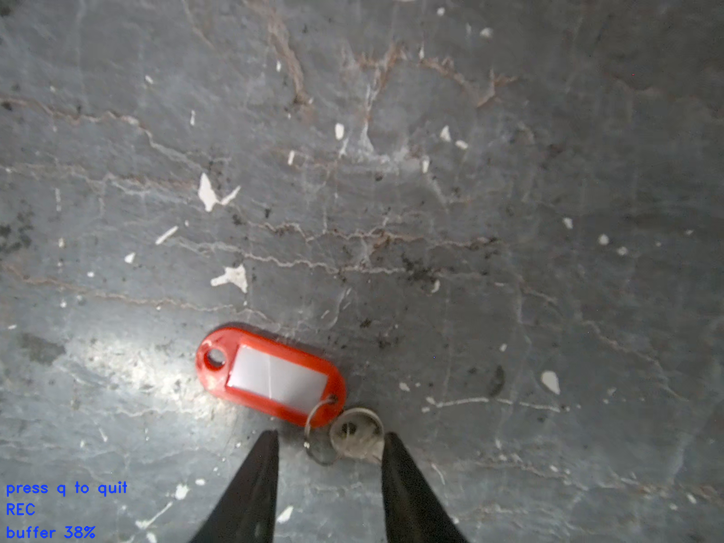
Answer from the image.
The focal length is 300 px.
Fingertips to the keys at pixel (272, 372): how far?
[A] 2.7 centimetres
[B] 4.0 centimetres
[A] 2.7 centimetres
